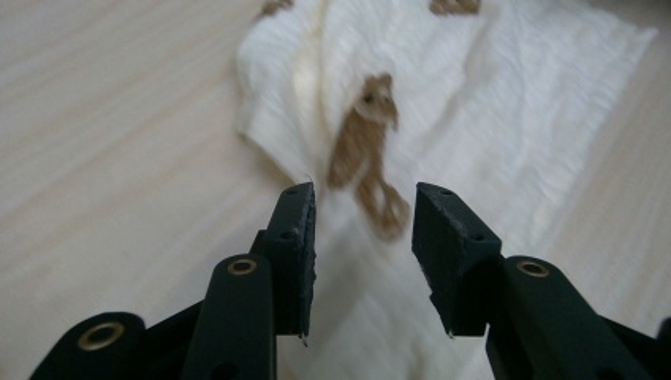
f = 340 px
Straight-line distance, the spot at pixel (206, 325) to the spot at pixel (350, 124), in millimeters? Straight line: 133 mm.
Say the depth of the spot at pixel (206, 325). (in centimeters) 5.4 cm or so.
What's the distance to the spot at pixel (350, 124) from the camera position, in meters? 0.172 m.
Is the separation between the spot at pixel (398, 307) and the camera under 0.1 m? Nope.
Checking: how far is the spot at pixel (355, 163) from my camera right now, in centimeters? It's roughly 16.3 cm from the lens.
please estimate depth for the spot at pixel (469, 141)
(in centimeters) 17.5 cm.
